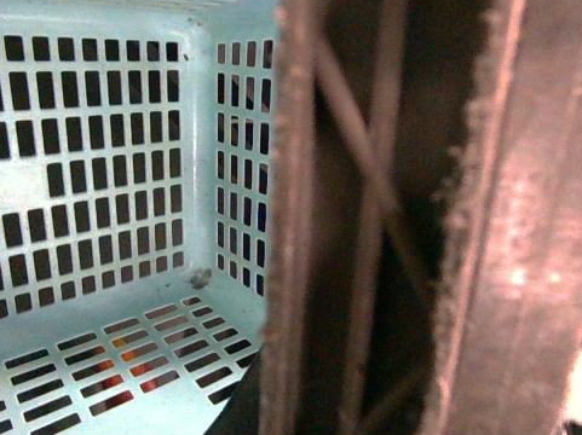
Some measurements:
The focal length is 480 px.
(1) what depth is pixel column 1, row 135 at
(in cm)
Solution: Roughly 26.0 cm
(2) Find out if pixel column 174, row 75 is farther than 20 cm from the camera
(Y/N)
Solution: Y
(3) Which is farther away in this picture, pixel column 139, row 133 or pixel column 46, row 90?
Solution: Pixel column 139, row 133
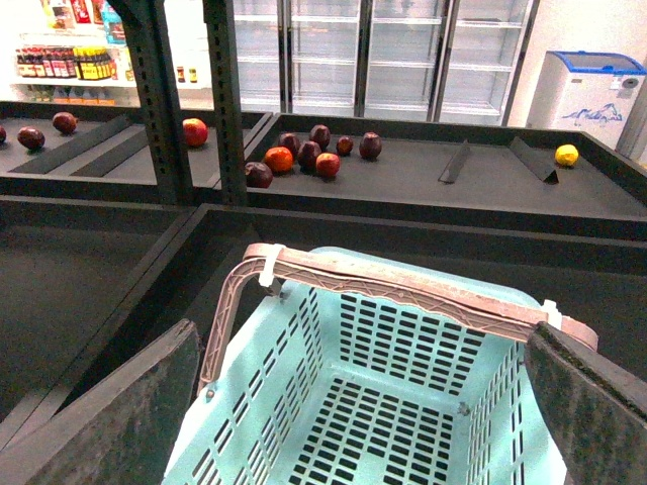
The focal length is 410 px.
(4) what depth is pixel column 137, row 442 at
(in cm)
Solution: Roughly 7.5 cm
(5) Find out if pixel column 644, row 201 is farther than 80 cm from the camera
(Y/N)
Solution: Y
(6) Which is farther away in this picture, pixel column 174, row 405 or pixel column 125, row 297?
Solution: Pixel column 125, row 297
